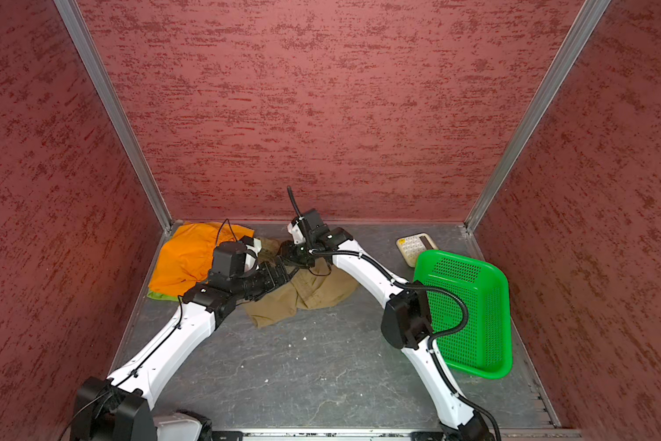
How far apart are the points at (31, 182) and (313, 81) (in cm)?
70.4
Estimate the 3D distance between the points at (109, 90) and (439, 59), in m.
0.89
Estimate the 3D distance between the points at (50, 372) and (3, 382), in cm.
11.1
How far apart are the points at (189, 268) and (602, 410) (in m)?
1.13
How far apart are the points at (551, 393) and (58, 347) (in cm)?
126.1
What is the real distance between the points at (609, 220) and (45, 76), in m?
1.29
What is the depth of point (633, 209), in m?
0.66
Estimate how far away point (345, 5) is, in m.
0.74
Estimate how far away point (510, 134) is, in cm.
100.8
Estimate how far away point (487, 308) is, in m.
0.98
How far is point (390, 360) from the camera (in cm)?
90.1
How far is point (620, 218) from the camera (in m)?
0.69
